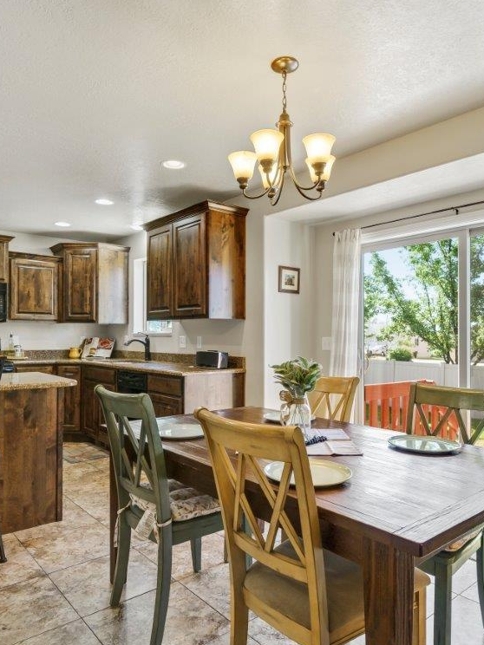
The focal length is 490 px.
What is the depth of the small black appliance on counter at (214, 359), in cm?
439.1
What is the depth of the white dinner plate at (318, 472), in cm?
162.0
